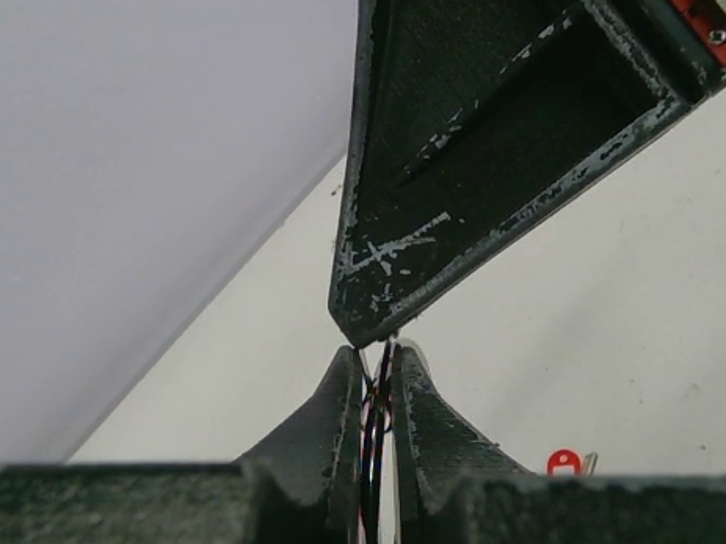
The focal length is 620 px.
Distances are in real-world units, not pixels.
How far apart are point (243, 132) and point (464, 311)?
33.3 cm

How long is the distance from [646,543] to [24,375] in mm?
674

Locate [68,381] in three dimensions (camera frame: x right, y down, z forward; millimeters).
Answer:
(-302, 113, 635)

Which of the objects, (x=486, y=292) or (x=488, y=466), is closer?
(x=488, y=466)

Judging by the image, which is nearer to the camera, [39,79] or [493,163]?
[493,163]

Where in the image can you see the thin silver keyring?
(380, 428)

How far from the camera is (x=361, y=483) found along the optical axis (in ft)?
0.255

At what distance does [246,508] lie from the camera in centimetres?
3.3

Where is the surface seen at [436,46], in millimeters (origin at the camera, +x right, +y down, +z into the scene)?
(14, -44, 120)

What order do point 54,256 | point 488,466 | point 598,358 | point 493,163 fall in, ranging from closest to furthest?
1. point 488,466
2. point 493,163
3. point 598,358
4. point 54,256

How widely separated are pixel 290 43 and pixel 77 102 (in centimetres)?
24.1

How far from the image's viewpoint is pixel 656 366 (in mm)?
416

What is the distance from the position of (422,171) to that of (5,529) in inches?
4.07

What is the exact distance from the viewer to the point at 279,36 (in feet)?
2.231

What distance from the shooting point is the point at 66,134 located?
56.7cm

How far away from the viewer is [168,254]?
2.196 feet

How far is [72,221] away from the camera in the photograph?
592mm

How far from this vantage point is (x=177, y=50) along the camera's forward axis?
2.005 feet
